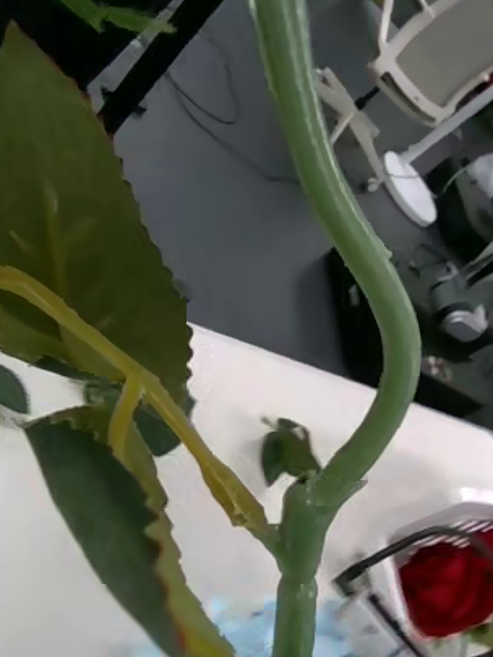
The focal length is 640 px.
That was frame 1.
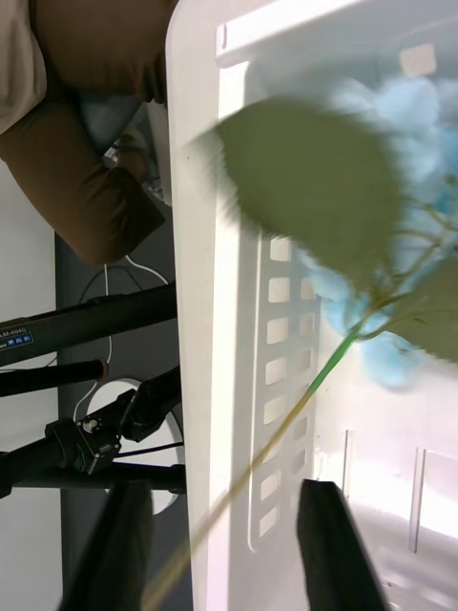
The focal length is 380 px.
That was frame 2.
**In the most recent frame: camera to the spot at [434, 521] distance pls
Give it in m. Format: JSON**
{"result_m": 0.25}

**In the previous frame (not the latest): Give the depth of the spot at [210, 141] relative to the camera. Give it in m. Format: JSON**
{"result_m": 2.41}

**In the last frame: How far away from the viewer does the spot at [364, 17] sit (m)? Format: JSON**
{"result_m": 0.15}

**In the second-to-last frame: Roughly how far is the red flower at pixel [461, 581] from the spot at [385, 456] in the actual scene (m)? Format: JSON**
{"result_m": 0.18}

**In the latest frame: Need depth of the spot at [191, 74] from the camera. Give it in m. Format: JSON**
{"result_m": 0.35}

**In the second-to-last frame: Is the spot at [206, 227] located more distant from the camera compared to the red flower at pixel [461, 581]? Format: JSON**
{"result": true}

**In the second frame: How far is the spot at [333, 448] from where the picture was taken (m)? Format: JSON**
{"result_m": 0.28}

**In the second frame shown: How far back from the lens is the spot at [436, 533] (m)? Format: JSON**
{"result_m": 0.25}

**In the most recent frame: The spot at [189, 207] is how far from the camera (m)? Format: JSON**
{"result_m": 0.36}

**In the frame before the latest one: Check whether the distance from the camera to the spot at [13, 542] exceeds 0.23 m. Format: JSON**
{"result": true}

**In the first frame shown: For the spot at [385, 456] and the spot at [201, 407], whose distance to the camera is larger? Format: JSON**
{"result": "spot at [385, 456]"}

